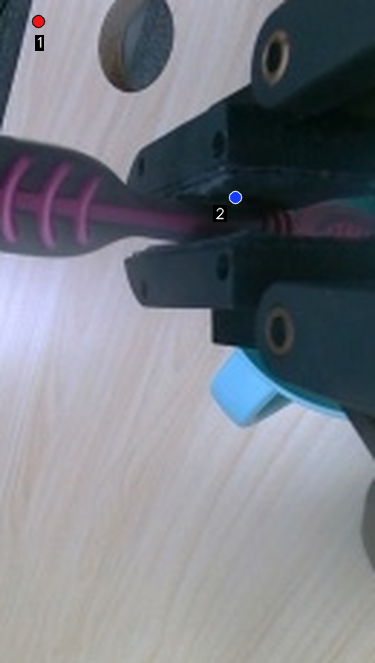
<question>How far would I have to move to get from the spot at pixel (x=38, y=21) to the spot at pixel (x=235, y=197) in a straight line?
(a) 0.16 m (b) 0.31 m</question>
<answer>b</answer>
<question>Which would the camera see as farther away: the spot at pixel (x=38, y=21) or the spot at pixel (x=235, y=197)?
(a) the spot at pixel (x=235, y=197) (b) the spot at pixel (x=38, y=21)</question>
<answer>b</answer>
